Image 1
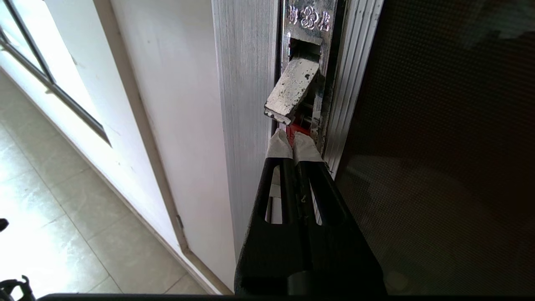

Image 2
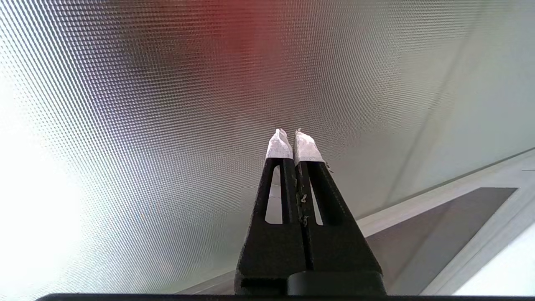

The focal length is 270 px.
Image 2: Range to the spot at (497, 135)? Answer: 1.1 feet from the camera.
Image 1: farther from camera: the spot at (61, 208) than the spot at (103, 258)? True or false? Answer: True.
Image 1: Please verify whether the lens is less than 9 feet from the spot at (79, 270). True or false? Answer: True.
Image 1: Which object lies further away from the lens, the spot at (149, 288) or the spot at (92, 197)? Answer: The spot at (92, 197) is further away.
